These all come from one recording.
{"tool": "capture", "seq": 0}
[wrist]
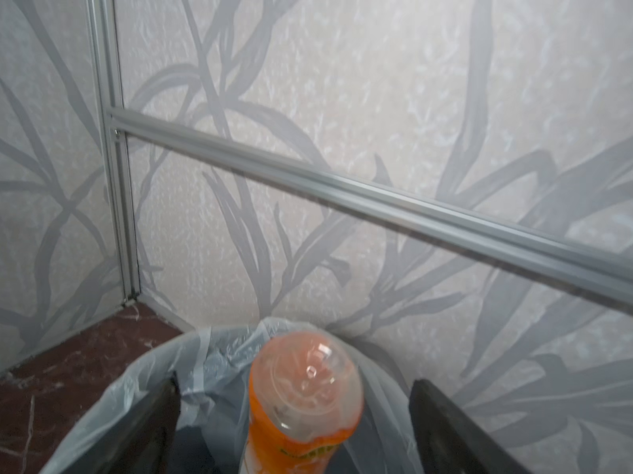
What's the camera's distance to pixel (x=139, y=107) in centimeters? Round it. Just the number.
47
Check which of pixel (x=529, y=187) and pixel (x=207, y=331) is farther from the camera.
pixel (x=529, y=187)
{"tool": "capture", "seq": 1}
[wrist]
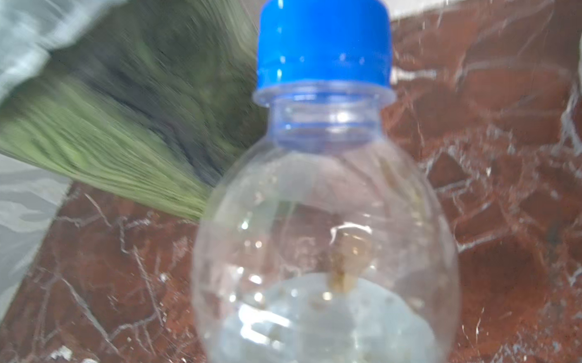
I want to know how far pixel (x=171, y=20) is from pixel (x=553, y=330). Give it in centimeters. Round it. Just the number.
32
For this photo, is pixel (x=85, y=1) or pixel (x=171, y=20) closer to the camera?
pixel (x=85, y=1)
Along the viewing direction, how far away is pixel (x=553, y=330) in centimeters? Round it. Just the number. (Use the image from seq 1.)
18
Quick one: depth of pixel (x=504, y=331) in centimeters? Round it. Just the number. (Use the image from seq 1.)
20
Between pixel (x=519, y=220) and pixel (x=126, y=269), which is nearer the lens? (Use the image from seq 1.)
pixel (x=519, y=220)
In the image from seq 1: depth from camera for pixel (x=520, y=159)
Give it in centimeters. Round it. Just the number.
24
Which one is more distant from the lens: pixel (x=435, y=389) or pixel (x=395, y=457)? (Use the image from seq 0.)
pixel (x=395, y=457)
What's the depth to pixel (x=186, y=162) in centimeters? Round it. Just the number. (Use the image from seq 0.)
47
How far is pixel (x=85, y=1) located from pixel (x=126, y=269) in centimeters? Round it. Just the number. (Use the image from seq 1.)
40
